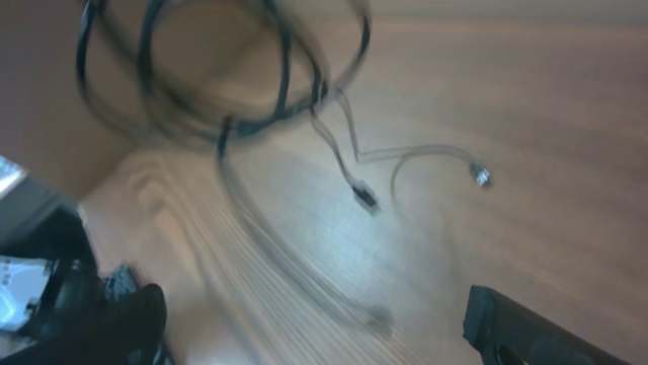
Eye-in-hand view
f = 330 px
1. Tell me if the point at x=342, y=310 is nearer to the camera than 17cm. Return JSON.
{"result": false}
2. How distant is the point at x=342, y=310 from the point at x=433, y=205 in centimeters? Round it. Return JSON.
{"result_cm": 17}
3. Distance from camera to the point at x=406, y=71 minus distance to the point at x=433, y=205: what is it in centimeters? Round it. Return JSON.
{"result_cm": 17}
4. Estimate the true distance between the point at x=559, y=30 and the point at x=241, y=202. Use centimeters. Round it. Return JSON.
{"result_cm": 58}
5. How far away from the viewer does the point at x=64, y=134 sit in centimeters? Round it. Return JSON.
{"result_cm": 80}
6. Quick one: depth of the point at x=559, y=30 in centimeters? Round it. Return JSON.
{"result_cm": 49}
